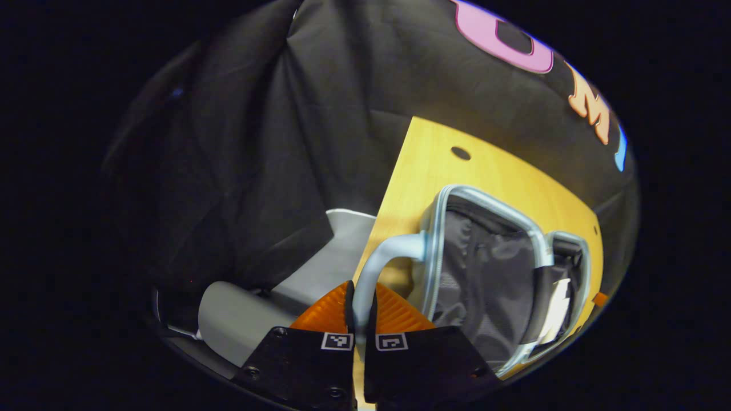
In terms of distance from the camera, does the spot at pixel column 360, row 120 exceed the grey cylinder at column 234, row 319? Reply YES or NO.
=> YES
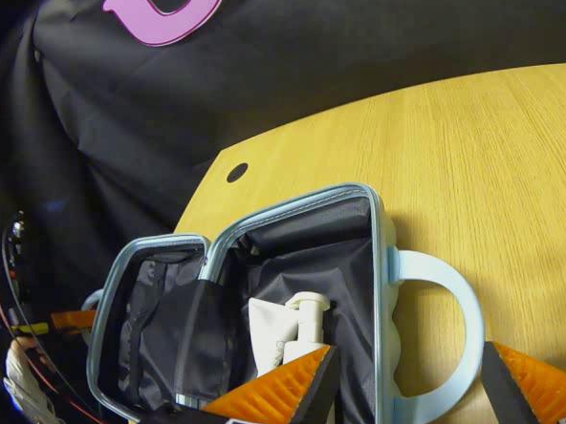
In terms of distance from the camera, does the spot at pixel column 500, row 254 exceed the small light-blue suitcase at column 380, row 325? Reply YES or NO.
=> YES
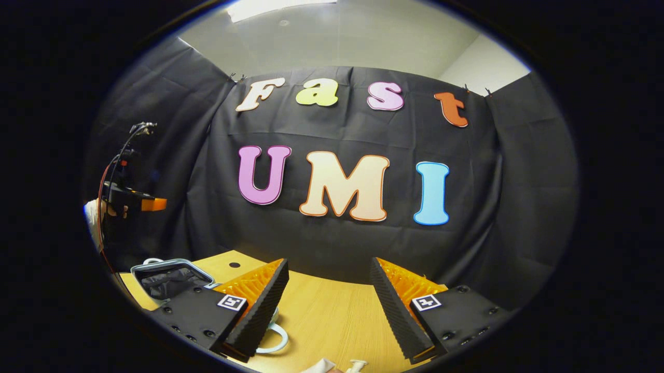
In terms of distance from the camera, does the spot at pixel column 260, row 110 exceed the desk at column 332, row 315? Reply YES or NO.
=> YES
